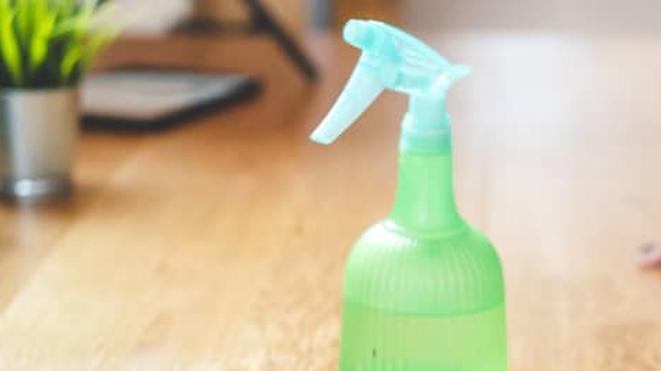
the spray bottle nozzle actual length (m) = 0.11
